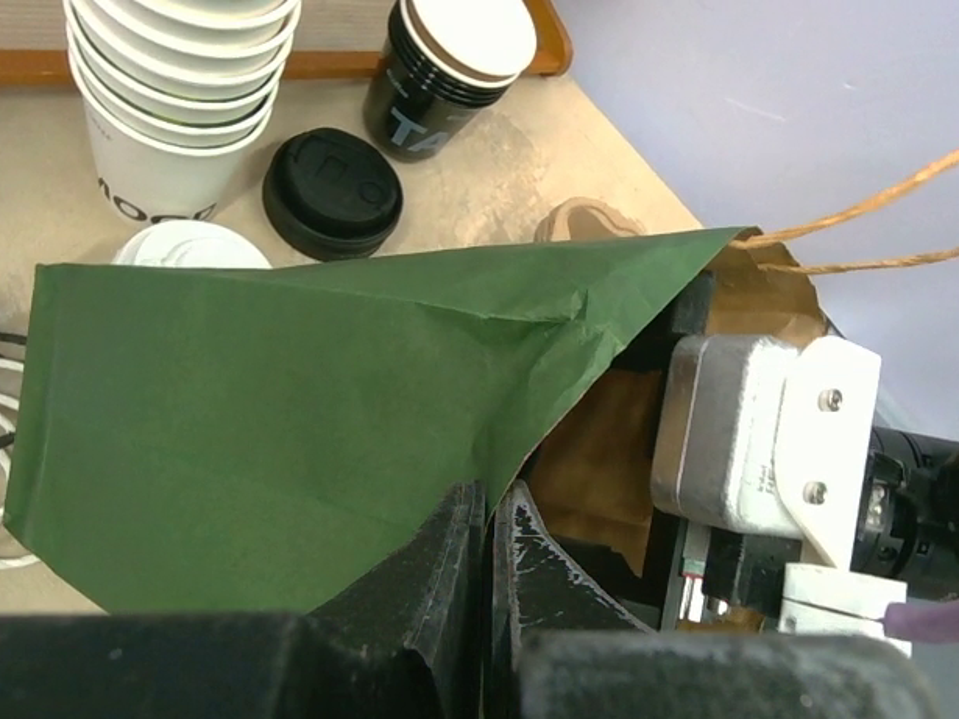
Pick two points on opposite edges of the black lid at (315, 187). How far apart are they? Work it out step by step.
Actual size ~ 8.5 cm
Endpoints: (270, 165), (393, 227)
Size in pixels = sqrt((393 - 270)**2 + (227 - 165)**2) = 138 px
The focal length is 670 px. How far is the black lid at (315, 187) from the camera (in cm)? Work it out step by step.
Depth = focal length * actual size / size in pixels = 670 * 8.5 / 138 = 41.3 cm
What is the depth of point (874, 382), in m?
0.15
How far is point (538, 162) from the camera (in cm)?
59.6
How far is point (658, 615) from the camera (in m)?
0.19
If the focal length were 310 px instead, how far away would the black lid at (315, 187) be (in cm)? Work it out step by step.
Depth = focal length * actual size / size in pixels = 310 * 8.5 / 138 = 19.1 cm
